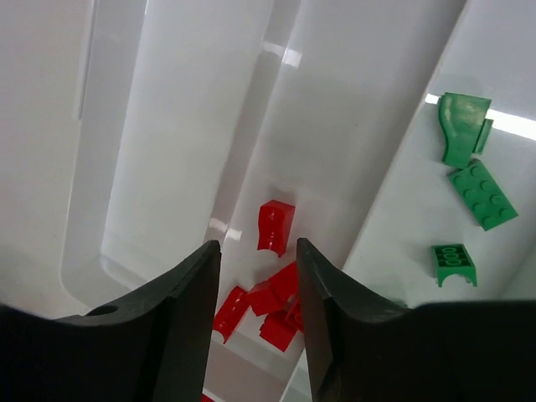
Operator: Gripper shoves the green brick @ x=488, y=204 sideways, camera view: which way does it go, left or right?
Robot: right
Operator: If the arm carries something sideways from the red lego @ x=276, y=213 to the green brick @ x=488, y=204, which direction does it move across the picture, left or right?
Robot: right
